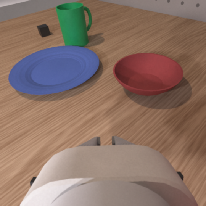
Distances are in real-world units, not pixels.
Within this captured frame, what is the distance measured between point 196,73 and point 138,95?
0.143 meters

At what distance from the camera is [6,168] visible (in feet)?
0.729

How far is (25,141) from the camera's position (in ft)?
0.822

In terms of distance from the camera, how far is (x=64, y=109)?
0.963 ft

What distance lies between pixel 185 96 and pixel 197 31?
321 millimetres

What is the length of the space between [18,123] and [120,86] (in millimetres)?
198

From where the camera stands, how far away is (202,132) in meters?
0.236

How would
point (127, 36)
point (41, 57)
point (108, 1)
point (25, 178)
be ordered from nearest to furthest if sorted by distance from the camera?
point (25, 178), point (41, 57), point (127, 36), point (108, 1)

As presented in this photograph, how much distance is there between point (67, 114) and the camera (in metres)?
0.283

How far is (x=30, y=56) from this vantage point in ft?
1.379

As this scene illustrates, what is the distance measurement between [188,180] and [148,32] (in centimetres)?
45.1

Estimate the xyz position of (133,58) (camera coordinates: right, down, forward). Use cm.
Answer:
(6.6, -9.5, 34.5)

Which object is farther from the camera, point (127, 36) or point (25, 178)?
point (127, 36)

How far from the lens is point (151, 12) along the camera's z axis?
0.652 m

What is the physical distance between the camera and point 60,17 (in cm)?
41.9

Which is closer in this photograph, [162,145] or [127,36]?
[162,145]

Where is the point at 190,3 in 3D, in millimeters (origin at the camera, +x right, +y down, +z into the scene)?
(300, -342, 549)
